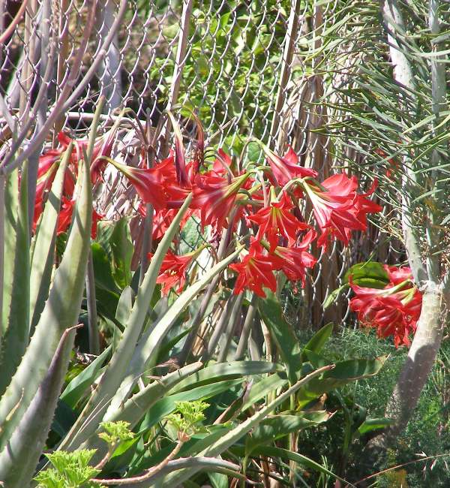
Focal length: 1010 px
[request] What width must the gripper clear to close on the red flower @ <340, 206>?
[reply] 0.11 m
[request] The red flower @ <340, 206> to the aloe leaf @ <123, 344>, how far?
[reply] 0.49 m
